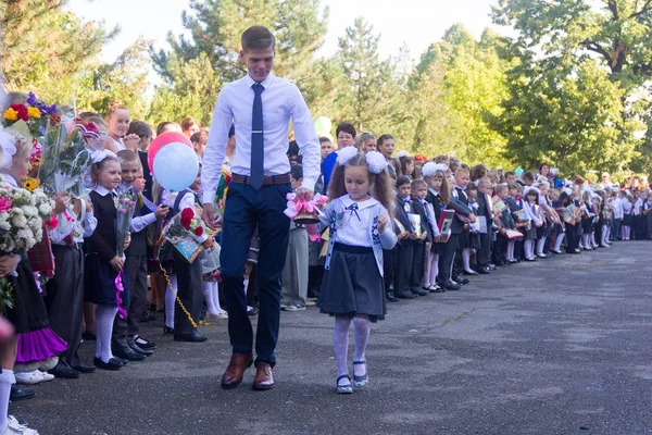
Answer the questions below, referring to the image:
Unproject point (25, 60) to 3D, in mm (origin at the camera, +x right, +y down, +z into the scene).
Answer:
(-6536, -3416, 19766)

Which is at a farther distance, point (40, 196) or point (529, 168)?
point (529, 168)

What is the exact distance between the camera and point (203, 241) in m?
8.26

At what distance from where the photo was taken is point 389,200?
6738mm

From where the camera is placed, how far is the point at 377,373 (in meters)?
6.71

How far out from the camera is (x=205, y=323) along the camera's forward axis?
9359mm

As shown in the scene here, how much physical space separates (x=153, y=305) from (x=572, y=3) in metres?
36.6

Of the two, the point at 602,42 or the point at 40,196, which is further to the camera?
the point at 602,42

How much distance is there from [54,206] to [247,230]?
1.30 meters

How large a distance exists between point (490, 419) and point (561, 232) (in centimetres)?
1805

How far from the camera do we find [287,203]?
20.5 ft

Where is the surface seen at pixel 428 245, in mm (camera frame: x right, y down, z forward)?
(1481, 400, 13102)

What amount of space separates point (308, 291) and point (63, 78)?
37.6ft

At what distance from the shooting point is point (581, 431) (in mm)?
5059

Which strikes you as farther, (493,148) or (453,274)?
(493,148)

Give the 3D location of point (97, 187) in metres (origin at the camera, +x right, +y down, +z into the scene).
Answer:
(-1.75, -0.23, 6.96)

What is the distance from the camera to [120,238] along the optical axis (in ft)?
22.9

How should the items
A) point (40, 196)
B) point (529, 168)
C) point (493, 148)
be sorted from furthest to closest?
1. point (493, 148)
2. point (529, 168)
3. point (40, 196)

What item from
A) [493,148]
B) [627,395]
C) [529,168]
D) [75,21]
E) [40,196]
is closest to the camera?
[40,196]

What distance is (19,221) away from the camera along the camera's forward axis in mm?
4645

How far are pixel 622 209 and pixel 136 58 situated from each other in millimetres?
20105

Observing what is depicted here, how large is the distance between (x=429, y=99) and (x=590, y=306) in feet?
154

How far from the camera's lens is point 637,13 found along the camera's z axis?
44250mm
